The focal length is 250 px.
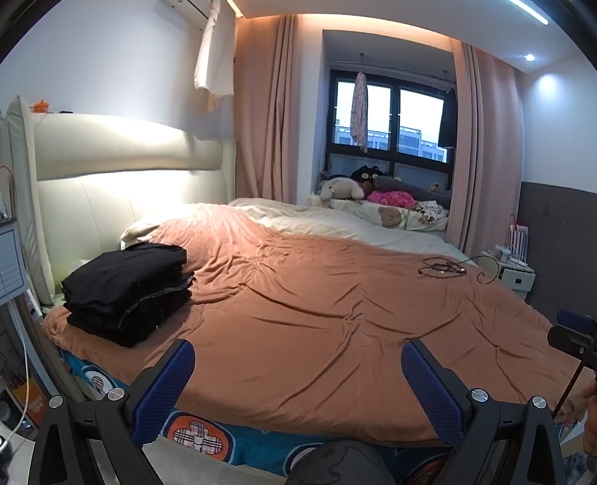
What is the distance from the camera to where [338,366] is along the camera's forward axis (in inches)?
16.31

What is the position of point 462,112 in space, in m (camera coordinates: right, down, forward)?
(1.249, -1.038, 1.436)

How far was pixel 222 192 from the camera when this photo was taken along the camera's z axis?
1.809 m

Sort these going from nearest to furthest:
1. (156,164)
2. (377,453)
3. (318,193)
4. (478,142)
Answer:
1. (377,453)
2. (156,164)
3. (478,142)
4. (318,193)

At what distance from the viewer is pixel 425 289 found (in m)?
0.786

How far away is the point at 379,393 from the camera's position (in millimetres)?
348

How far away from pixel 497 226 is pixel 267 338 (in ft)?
6.619

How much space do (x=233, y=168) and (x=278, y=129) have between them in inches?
18.54

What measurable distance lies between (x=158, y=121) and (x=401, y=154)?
2.284 metres

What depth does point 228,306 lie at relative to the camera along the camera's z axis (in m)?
0.612

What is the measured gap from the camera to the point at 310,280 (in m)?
0.804

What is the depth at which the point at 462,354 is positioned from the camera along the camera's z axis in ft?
1.463

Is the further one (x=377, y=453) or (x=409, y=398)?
(x=409, y=398)

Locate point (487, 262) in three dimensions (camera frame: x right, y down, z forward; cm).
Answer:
(141.5, 10.7, 149.0)

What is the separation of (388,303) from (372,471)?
0.503m

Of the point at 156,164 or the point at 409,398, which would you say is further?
the point at 156,164

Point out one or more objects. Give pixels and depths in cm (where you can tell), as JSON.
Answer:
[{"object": "tangled black cable", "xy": [444, 267]}, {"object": "orange bedspread", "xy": [314, 319], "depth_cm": 58.6}, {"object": "cream headboard", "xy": [131, 176], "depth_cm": 91.0}]

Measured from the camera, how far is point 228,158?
6.059 feet
